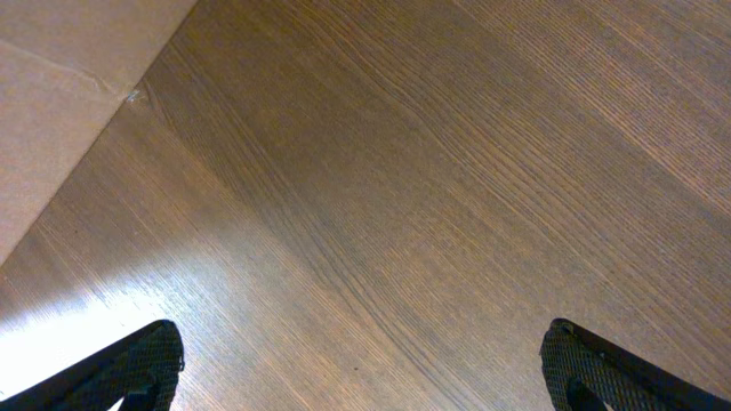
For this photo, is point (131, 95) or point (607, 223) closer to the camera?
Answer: point (607, 223)
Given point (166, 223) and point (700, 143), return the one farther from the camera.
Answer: point (166, 223)
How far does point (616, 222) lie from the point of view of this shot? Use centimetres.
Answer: 30.8cm
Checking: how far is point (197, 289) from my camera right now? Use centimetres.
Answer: 39.0cm
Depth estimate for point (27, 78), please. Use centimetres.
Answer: 32.8cm
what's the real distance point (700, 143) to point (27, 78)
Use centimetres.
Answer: 57.6cm
